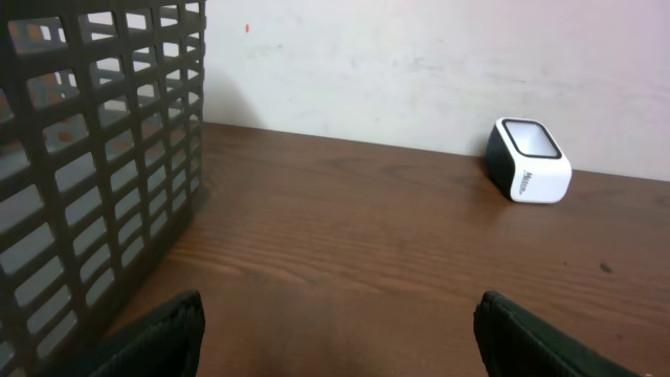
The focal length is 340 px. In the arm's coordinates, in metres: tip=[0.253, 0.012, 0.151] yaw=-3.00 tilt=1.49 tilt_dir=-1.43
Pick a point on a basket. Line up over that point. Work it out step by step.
Basket: at (80, 71)
Spot straight below the gripper: below the image
Gap right in the image ≈ -0.132 m
Gap up in the image ≈ 0.108 m
Image right, in the arm's axes = (cos(yaw), sin(yaw)) = (cos(-3.00), sin(-3.00)) = (-0.990, -0.141)
Image up, in the arm's axes = (-sin(yaw), cos(yaw)) = (0.141, -0.990)
Move = gap right × image right + gap up × image up = -0.132 × (-0.990, -0.141) + 0.108 × (0.141, -0.990) = (0.146, -0.088) m
New position = tip + move = (0.253, 0.012) + (0.146, -0.088) = (0.399, -0.076) m
Distance to move = √(0.146² + (-0.088)²) = 0.170 m
Already lined up (within 0.02 m)? 0.170 ≥ 0.02, so no
